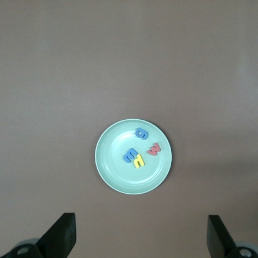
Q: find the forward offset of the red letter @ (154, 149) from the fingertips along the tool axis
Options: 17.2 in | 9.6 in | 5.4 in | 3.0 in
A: 17.2 in
